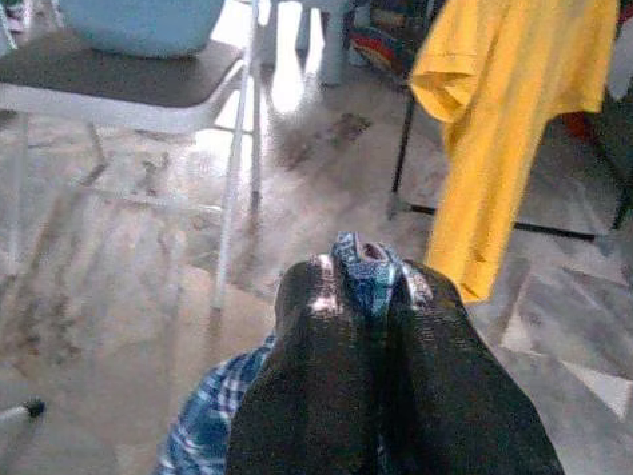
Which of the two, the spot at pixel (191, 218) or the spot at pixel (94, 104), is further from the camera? the spot at pixel (191, 218)
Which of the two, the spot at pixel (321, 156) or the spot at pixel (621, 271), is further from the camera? the spot at pixel (321, 156)
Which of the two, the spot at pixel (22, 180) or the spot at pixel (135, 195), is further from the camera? the spot at pixel (135, 195)
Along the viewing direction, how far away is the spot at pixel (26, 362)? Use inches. 34.1 inches
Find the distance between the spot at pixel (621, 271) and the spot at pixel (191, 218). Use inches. 37.3 inches
